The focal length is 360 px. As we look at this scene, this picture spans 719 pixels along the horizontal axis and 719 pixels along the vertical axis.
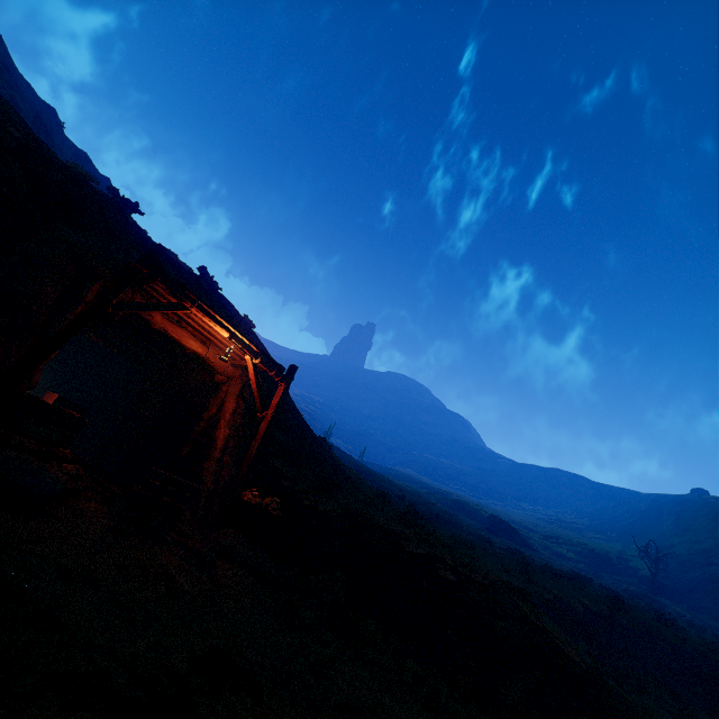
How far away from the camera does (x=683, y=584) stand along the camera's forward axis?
44.4 m

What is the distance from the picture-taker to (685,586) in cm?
4406

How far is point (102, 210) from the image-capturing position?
1088 cm

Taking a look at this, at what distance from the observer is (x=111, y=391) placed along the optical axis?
17078 mm

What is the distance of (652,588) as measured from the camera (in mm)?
41969

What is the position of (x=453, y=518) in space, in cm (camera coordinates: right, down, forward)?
(988, 1675, 3788)

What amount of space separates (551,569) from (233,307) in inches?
961

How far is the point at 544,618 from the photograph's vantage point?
1188 cm

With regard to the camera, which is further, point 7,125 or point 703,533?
point 703,533

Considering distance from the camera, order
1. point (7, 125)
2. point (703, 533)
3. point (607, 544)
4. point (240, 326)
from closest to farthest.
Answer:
point (7, 125), point (240, 326), point (703, 533), point (607, 544)

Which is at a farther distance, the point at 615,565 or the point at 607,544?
the point at 607,544

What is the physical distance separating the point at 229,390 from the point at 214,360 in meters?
1.15

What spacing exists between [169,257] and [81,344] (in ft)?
29.0

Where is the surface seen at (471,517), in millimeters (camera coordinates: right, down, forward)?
(17218, 24313, 55375)

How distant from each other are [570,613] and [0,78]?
4829 cm

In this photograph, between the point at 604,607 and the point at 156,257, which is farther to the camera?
the point at 604,607

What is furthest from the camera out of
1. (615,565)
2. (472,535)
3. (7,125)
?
(615,565)

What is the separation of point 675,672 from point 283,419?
19008 mm

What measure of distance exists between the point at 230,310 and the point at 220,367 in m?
4.45

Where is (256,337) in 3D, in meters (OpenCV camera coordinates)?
(-4.48, -0.95, 15.66)

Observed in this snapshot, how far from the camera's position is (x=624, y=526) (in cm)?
7231

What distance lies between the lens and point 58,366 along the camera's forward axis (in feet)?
63.2

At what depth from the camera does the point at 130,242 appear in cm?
1162
